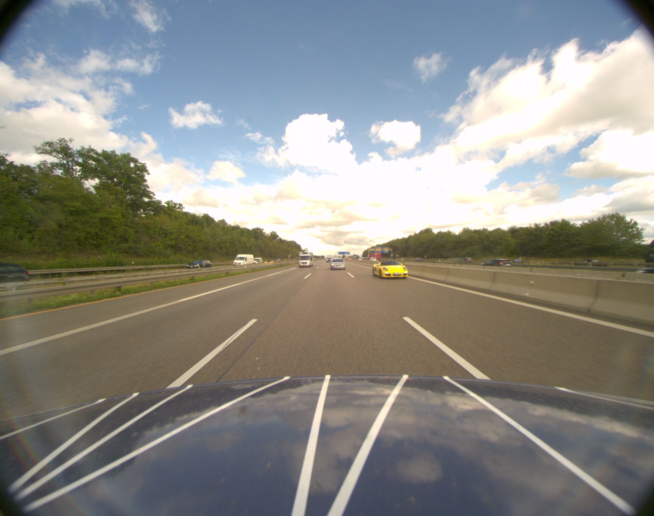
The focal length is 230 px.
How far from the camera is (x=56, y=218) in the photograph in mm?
22633

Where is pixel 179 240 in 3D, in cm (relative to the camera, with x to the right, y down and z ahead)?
(-2618, -346, 4036)

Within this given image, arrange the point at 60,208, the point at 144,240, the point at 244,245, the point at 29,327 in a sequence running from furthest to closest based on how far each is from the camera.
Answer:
1. the point at 244,245
2. the point at 144,240
3. the point at 60,208
4. the point at 29,327

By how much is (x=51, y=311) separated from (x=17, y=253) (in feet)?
66.6

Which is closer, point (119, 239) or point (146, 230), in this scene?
point (119, 239)

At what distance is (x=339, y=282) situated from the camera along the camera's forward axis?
14.7 m

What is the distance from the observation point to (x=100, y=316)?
23.9 feet

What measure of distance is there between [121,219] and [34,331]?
31.6 m

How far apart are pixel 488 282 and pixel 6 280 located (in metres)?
23.0

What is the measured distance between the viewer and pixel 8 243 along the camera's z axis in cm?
1894

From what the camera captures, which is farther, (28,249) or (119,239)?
(119,239)

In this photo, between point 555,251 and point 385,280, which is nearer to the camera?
point 385,280

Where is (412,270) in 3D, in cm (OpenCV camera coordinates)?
(670, 78, 1830)

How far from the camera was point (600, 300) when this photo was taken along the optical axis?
5.53 meters

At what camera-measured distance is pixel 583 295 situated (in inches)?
232

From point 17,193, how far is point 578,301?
44.0 metres

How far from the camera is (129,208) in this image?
3696cm

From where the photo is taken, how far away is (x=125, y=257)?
29.1 metres

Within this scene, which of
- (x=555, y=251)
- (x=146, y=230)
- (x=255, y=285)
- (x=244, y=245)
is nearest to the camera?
(x=255, y=285)

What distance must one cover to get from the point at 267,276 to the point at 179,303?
12.4 m

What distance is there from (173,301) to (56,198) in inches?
1102

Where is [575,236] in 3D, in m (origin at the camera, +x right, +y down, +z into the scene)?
(50.08, -4.77, 46.53)

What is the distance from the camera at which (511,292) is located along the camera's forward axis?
819cm
